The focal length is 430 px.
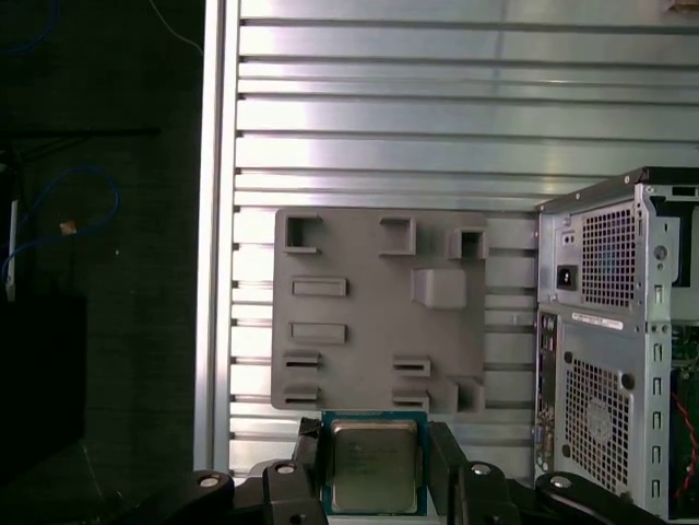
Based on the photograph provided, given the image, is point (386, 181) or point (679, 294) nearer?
point (679, 294)

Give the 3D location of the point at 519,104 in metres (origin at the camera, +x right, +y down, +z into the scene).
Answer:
(0.178, -0.172, 0.452)

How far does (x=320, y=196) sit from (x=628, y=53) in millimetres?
358

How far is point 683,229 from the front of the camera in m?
0.279

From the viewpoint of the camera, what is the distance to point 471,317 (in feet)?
1.455

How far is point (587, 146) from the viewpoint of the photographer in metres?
0.450

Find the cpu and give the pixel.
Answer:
[371,476]

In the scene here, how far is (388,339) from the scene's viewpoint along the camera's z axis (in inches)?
17.45

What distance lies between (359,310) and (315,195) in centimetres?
12.9

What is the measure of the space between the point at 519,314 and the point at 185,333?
109.3 cm

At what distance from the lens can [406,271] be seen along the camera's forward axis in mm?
444

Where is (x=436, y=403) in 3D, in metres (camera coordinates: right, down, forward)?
(0.088, 0.138, 0.441)

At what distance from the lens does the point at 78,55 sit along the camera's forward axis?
4.329ft

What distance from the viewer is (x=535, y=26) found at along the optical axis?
0.451 m

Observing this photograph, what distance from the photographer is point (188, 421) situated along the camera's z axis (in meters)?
1.295

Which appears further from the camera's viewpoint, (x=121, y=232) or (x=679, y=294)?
(x=121, y=232)

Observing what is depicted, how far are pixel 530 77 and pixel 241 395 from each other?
0.453 meters

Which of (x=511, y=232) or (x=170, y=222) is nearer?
(x=511, y=232)
